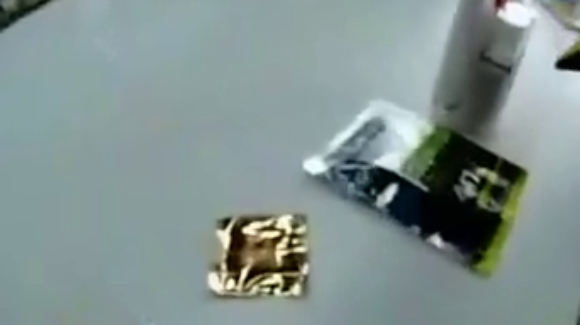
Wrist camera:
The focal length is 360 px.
Set the gripper width for the small gold foil sachet seen at x=258, y=256: how wide is it? Answer: ~6 cm.
Quick one: depth of the dark green-and-black pouch seen at x=424, y=183? Answer: ~27 cm.
Estimate how far from the lens the white table seen at x=89, y=159 is. Answer: ~28 cm.
